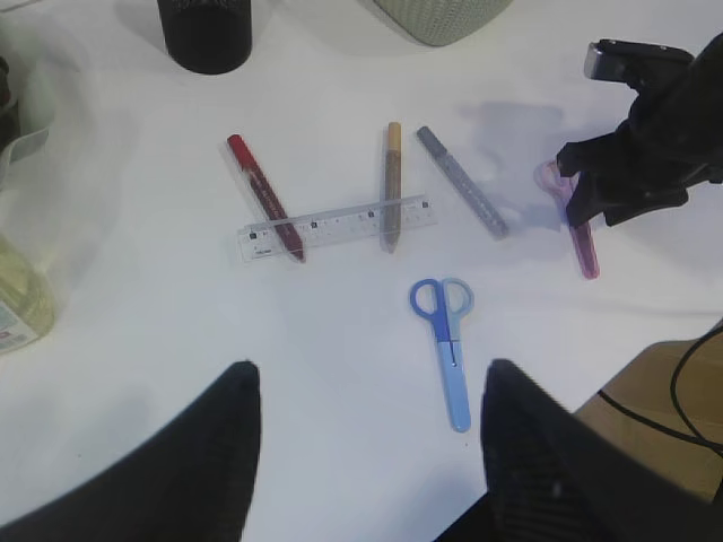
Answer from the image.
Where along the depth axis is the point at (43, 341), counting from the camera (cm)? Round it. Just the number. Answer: 40
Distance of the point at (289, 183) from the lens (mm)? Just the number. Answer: 484
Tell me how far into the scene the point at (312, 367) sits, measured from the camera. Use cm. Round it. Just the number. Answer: 42
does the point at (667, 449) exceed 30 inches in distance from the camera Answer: Yes
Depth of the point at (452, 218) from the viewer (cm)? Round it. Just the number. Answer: 50
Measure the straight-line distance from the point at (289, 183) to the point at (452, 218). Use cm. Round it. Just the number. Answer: 15
